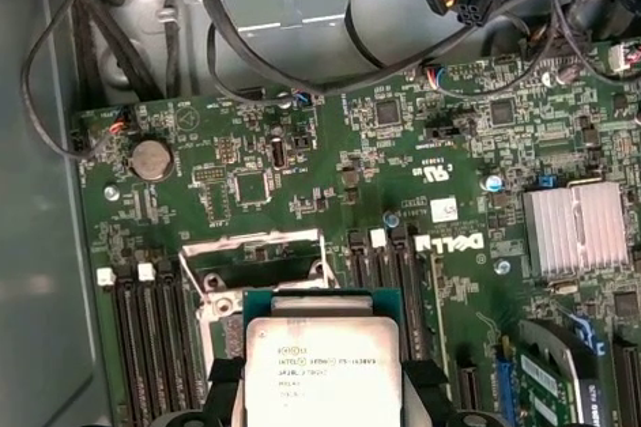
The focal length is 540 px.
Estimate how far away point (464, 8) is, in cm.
19.0
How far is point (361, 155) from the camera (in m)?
0.276
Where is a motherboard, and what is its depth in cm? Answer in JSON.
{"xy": [516, 212], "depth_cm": 27.5}
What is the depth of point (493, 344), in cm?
27.7
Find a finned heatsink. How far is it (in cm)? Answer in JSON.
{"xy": [577, 235], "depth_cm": 26.5}
